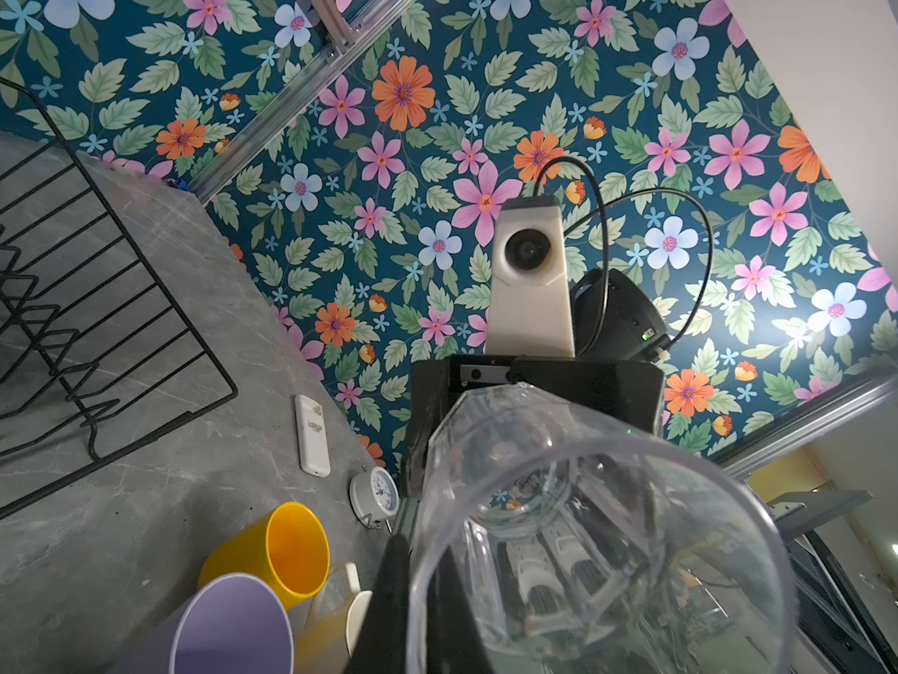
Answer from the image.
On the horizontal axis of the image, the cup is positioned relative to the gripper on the left.
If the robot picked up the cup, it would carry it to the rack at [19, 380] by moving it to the left in the frame.
